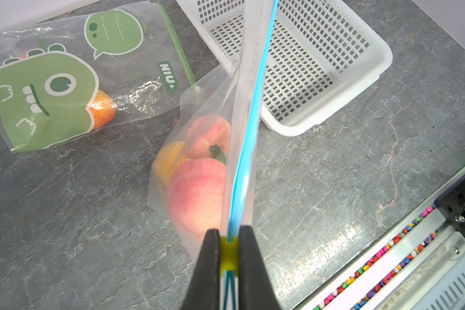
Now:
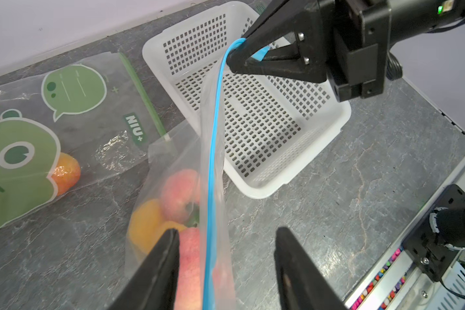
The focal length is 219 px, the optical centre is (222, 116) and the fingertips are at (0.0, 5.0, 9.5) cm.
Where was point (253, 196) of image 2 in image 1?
[285, 133]
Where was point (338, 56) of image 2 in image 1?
out of view
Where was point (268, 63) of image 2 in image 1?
out of view
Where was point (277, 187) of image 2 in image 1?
[308, 126]
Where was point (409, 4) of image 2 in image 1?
out of view
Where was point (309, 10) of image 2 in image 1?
out of view
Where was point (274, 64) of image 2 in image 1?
out of view
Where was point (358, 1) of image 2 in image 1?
out of view
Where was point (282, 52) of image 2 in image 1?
out of view
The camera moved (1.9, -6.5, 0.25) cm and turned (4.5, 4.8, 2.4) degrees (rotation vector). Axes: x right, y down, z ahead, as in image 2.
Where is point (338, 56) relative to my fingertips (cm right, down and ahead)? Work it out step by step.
Match in image 1: out of view, so can't triangulate
Depth by eye ≈ 14.6 cm
Right of the camera ≈ 7.7 cm
Down from the camera ≈ -3.8 cm
Offset = (right, down, depth) - fingertips = (7.7, -3.8, 14.6) - (0.0, 5.0, 9.5) = (7.7, -8.8, 5.1) cm
Would the fingertips close on that exact spot? no
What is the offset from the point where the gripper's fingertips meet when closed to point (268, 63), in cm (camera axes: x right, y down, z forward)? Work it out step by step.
Match in image 1: out of view, so can't triangulate
Depth by eye ≈ 17.3 cm
Right of the camera ≈ 3.6 cm
Down from the camera ≈ -3.9 cm
Offset = (right, down, depth) - fingertips = (3.6, -3.9, 17.3) - (0.0, 5.0, 9.5) = (3.6, -8.9, 7.8) cm
Would the fingertips close on that exact spot? no
